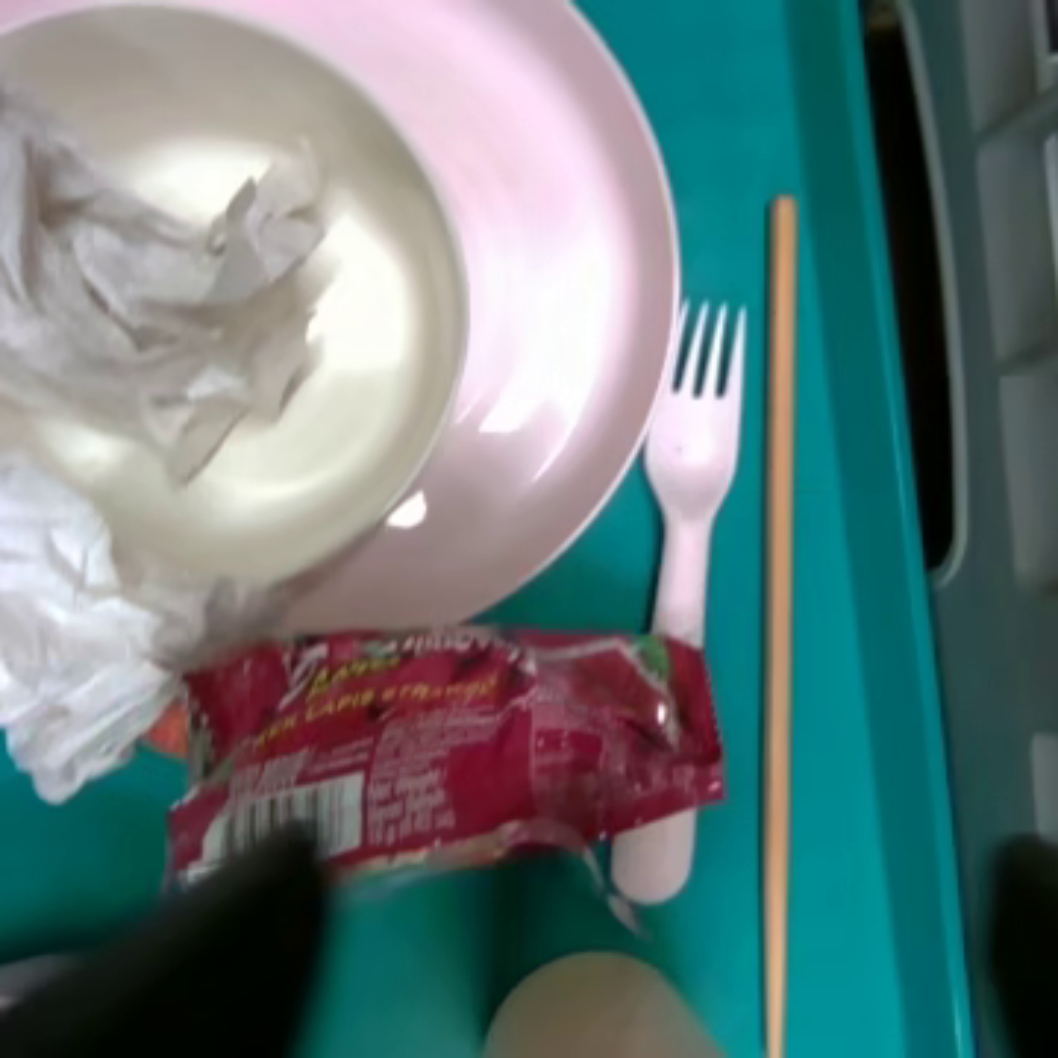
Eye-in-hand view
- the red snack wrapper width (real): 1.9 in
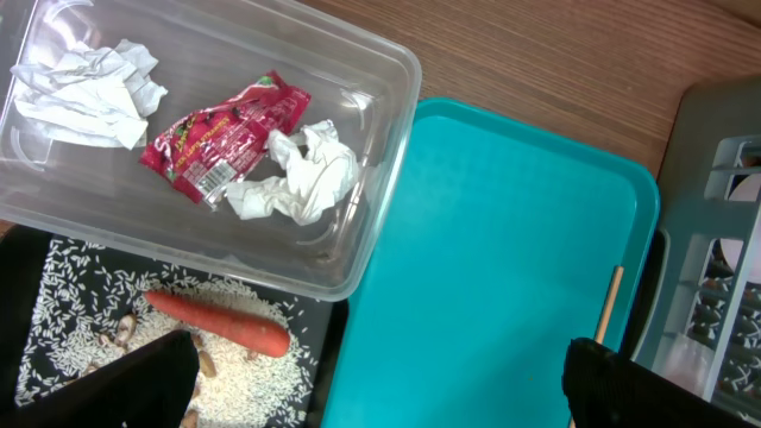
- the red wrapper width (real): 2.3 in
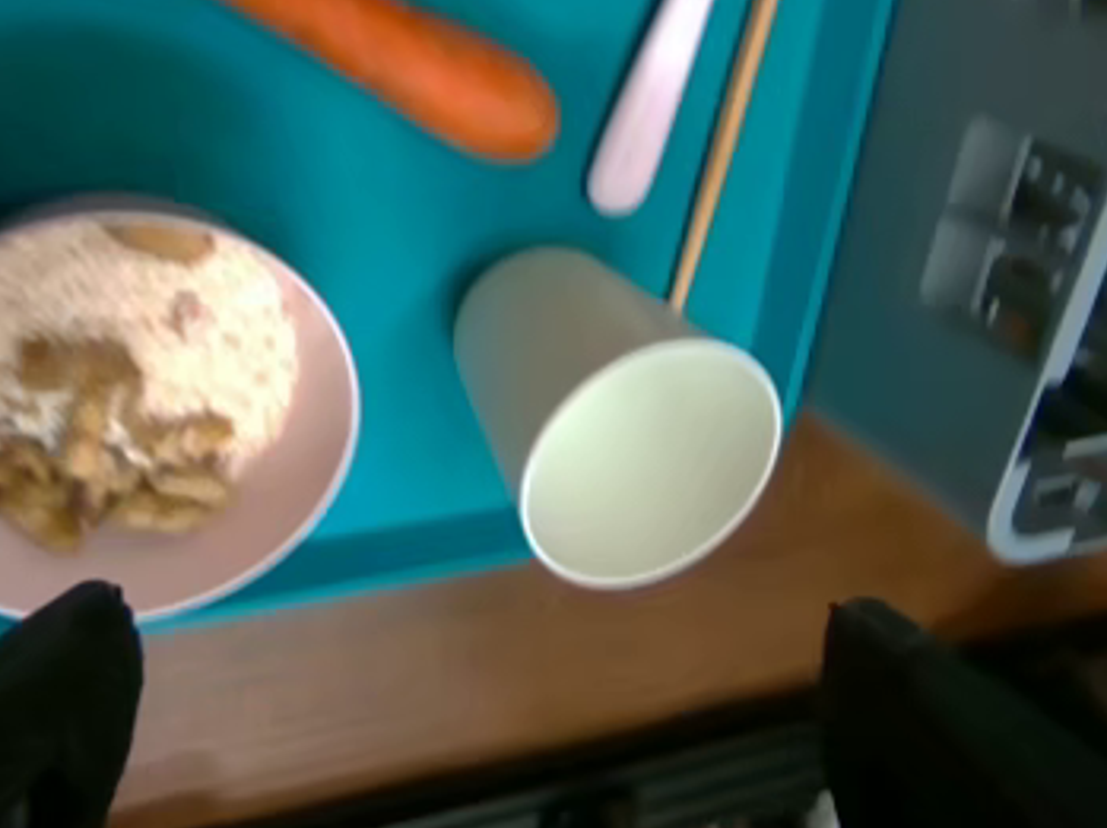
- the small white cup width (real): 2.7 in
